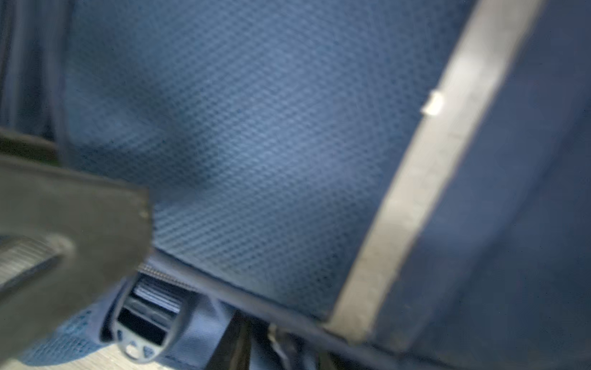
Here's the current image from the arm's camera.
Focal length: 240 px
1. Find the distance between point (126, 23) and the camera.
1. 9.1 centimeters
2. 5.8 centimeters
2. 5.8 centimeters
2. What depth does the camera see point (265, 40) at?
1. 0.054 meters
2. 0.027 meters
1. 0.054 meters
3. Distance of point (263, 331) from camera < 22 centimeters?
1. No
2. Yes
2. Yes
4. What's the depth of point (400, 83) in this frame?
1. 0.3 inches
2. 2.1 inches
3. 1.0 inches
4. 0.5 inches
2. 2.1 inches
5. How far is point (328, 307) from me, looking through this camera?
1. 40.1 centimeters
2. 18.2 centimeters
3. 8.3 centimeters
3. 8.3 centimeters
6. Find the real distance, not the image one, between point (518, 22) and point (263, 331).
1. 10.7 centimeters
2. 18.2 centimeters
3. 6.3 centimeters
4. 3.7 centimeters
1. 10.7 centimeters
